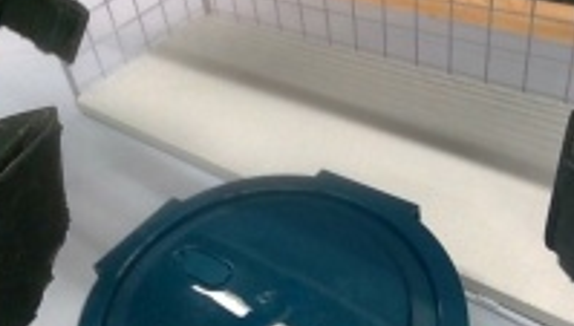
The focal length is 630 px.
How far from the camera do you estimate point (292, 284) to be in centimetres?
24.7

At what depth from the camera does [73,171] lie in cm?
43.4

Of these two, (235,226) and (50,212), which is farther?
(235,226)

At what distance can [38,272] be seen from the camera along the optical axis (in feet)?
0.275

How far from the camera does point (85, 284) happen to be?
352mm

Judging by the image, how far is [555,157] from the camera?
0.364 metres

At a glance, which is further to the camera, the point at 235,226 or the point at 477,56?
the point at 477,56

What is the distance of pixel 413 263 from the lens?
25.0 cm

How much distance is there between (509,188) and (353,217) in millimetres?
121

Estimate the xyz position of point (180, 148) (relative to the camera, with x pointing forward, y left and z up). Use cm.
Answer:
(41.6, 7.2, 1.0)

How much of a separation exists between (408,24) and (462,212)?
229mm

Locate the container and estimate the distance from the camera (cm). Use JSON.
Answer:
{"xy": [284, 324], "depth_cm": 23.4}

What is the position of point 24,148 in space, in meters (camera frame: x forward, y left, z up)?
(0.080, 0.034, 0.002)

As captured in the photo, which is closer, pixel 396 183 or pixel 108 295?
pixel 108 295

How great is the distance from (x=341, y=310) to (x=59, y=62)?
422 mm

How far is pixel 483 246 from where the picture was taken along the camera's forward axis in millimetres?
322

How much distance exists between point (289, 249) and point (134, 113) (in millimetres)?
236

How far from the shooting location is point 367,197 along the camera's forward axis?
279 millimetres
